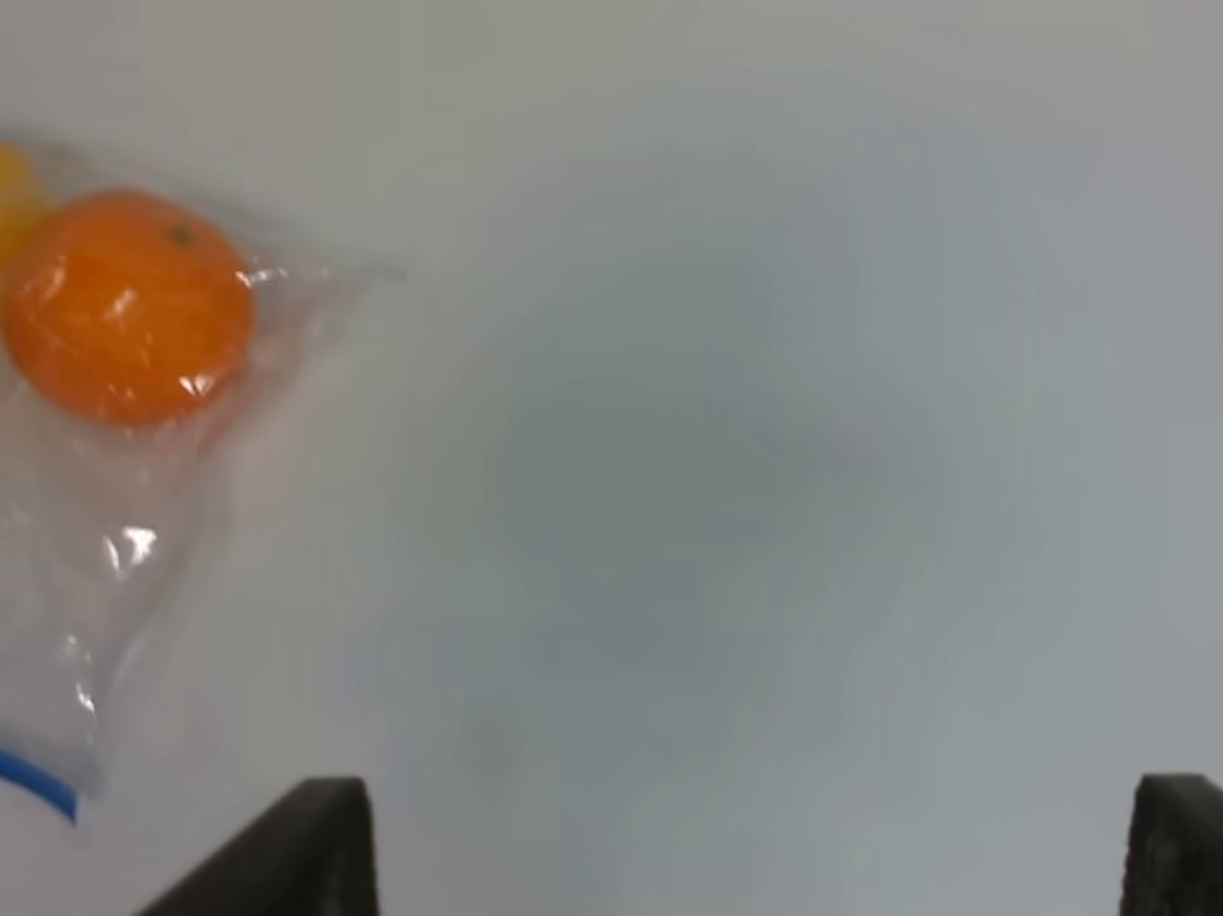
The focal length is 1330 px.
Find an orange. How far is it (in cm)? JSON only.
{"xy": [128, 301], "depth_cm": 41.6}
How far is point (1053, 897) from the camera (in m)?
0.392
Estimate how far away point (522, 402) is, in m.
0.472
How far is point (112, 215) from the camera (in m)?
0.427
